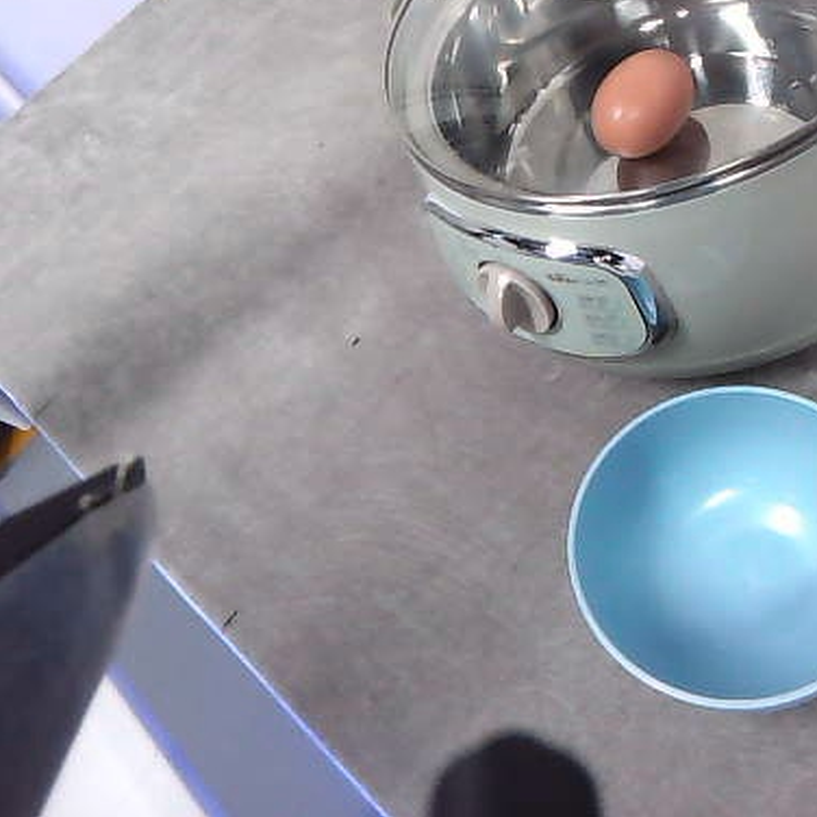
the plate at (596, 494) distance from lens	38.4 cm
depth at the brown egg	45.5 cm
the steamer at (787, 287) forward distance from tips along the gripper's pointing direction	24.1 cm
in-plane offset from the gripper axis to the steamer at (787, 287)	right 11.3 cm and down 6.3 cm
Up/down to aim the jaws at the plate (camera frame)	down
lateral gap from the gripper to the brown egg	right 6.8 cm
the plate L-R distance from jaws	right 3.8 cm
